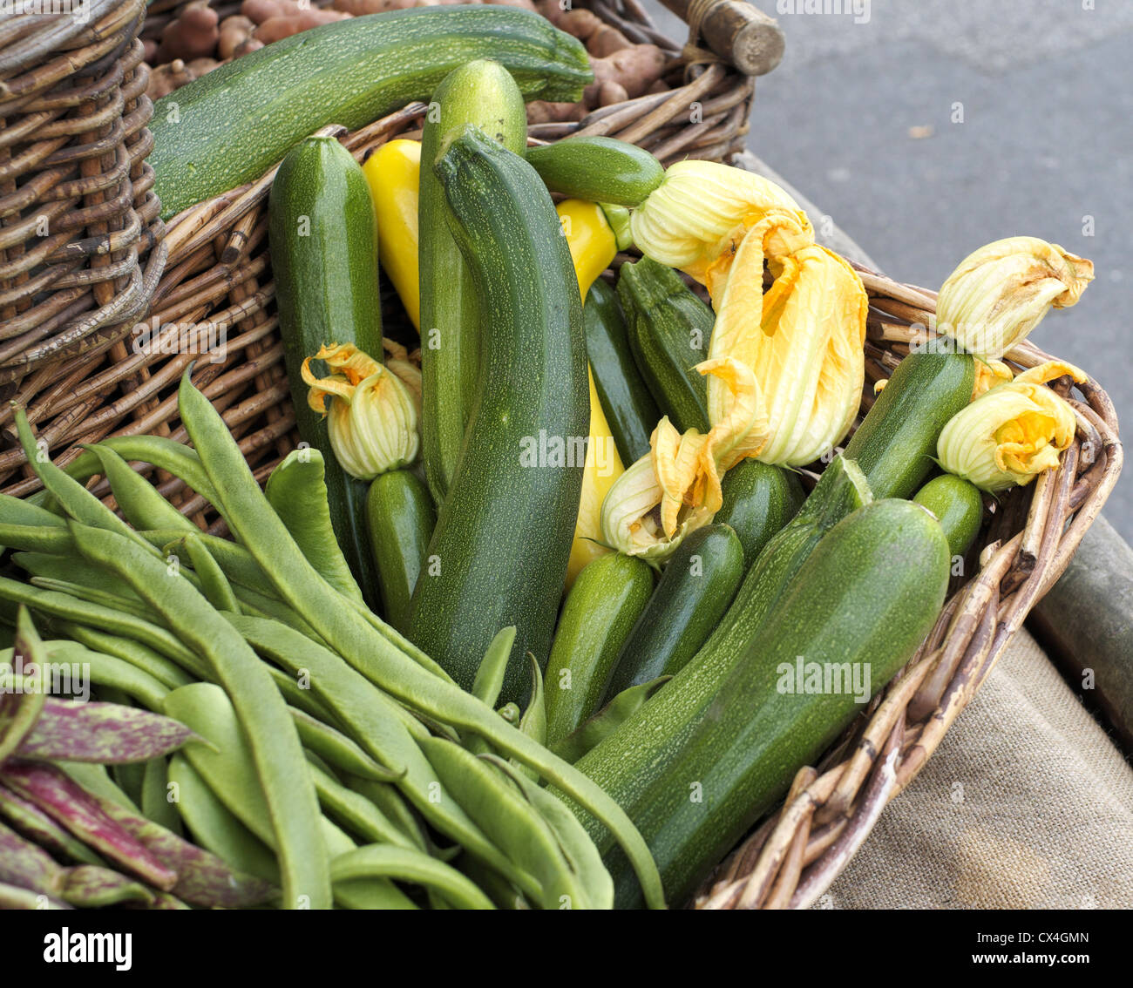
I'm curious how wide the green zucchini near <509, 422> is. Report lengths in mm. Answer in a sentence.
The breadth of the green zucchini near <509, 422> is about 43 mm.

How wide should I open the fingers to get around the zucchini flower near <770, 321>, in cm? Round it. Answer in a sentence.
The real width of the zucchini flower near <770, 321> is roughly 6 cm.

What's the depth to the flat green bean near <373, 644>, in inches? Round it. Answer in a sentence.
The distance from the camera to the flat green bean near <373, 644> is 22 in.

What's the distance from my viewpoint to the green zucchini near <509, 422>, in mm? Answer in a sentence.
The green zucchini near <509, 422> appears at a camera distance of 633 mm.

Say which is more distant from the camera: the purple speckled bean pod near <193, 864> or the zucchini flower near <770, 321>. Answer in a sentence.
Of the purple speckled bean pod near <193, 864> and the zucchini flower near <770, 321>, the camera is farther from the zucchini flower.

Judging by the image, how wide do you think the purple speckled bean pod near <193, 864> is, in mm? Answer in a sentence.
The width of the purple speckled bean pod near <193, 864> is 15 mm.

